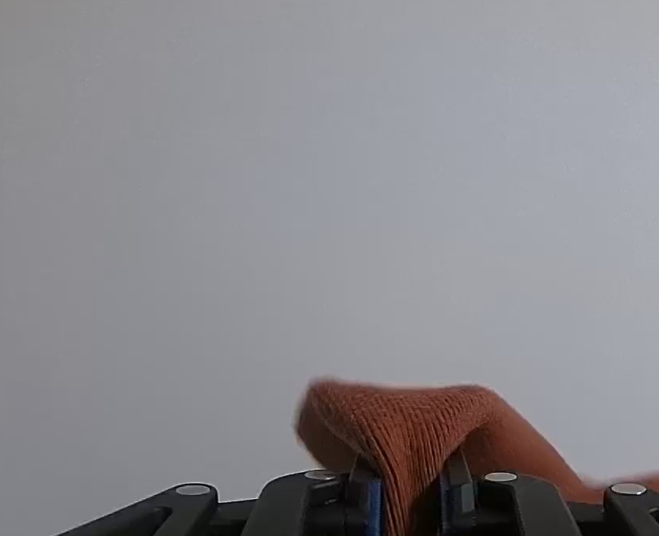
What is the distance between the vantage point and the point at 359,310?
57.9 cm

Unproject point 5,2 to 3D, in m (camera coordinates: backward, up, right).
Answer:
(-0.537, 0.295, -0.367)

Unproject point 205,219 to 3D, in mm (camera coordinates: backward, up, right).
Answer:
(-560, 47, -119)

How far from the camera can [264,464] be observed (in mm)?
536

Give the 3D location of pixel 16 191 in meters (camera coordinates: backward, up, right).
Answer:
(-0.530, 0.080, -0.315)

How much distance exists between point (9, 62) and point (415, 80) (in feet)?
1.449

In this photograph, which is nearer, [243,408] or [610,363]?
[243,408]

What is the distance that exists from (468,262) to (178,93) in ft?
1.135

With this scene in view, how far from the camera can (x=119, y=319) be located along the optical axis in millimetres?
532

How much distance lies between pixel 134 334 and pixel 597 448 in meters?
0.523

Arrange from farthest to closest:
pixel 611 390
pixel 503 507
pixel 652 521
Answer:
pixel 611 390, pixel 503 507, pixel 652 521

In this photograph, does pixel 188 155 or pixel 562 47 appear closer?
pixel 188 155

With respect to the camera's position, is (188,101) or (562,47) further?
(562,47)

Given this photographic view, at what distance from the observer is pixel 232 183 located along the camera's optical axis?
56.8cm

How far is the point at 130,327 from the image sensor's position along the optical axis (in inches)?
21.00

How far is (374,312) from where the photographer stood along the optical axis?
0.582m

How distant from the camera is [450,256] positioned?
60.4 centimetres

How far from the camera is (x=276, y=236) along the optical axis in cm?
57.1

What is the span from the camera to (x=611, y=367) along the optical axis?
24.85 inches

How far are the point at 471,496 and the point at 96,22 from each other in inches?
24.08

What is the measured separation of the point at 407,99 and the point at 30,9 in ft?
1.414

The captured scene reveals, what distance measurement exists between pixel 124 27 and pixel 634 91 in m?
0.621

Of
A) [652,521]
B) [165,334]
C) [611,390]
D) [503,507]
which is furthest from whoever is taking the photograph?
[611,390]
